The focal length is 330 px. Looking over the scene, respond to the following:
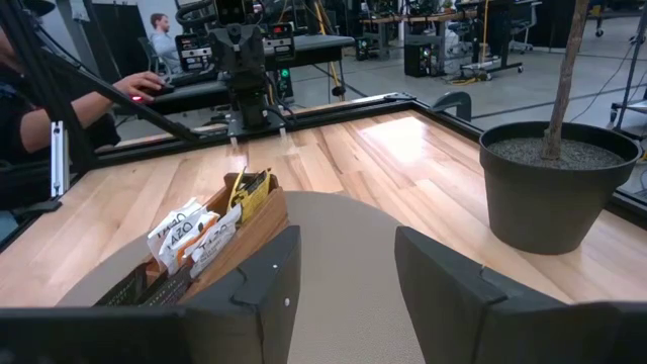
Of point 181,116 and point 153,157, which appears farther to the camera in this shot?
point 181,116

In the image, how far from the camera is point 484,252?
320mm

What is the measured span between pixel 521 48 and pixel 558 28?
60.5 centimetres

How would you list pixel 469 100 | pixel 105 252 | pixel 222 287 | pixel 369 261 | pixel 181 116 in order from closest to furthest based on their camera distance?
pixel 222 287, pixel 369 261, pixel 105 252, pixel 469 100, pixel 181 116

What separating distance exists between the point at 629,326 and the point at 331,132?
67.2cm

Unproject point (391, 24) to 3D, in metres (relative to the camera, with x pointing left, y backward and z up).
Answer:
(-1.206, -5.541, 2.695)

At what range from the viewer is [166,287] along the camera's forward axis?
227 mm

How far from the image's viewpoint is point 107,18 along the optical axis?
4.002 meters

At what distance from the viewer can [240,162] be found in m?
0.614

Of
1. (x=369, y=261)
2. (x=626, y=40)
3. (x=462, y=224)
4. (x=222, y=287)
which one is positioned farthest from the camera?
(x=626, y=40)

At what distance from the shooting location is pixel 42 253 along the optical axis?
418mm

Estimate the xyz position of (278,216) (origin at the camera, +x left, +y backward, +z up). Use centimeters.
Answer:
(5.0, -38.8, -3.9)

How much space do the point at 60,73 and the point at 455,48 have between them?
5.408m

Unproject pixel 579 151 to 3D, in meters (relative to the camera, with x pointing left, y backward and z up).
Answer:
(-0.242, -0.303, 0.030)

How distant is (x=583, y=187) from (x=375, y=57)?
6017mm

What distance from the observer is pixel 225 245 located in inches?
11.51

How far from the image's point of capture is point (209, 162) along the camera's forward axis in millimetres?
634

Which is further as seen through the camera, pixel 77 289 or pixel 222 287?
pixel 77 289

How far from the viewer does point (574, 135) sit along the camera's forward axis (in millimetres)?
324

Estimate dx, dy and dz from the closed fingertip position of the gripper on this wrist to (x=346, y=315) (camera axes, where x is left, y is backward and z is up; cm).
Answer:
(-1.1, -16.4, -9.2)

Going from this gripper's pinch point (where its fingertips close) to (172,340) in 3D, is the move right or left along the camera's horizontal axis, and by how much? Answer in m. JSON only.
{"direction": "left", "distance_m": 0.027}

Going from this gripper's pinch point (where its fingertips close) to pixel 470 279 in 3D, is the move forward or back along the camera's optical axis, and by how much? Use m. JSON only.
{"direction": "back", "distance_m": 0.040}

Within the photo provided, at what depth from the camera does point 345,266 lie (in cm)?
32.7

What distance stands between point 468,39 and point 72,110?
5414 millimetres

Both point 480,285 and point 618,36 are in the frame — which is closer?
point 480,285

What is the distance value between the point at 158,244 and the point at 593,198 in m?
0.361

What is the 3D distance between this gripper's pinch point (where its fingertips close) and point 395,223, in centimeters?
28.2
